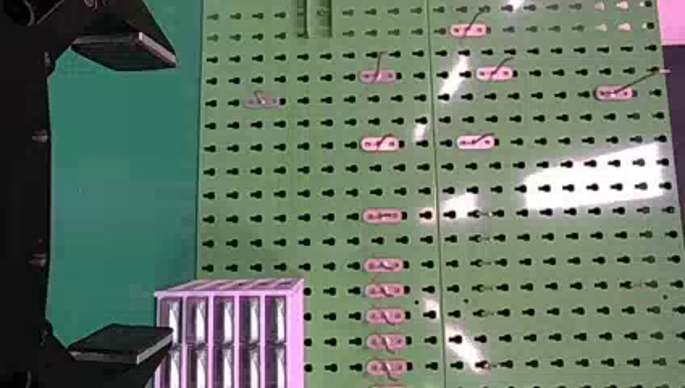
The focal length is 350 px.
Looking at this photo, is point x=215, y=356 or point x=365, y=303 farther from where the picture was taken?
Answer:
point x=365, y=303
What's the z-distance of point x=262, y=181 from the camera?
Answer:
about 28.5 inches
If I'm looking through this camera, how far away is point x=487, y=201?
Answer:
about 28.0 inches
Is point x=388, y=307 less than 10 inches out from the lens?
Answer:
no
distance camera point x=621, y=311
Answer:
about 27.2 inches
For this image, determine the depth of point x=626, y=81.
Answer:
about 28.7 inches
From point x=215, y=356, how far is point x=388, y=307?
Answer:
about 13.0 inches
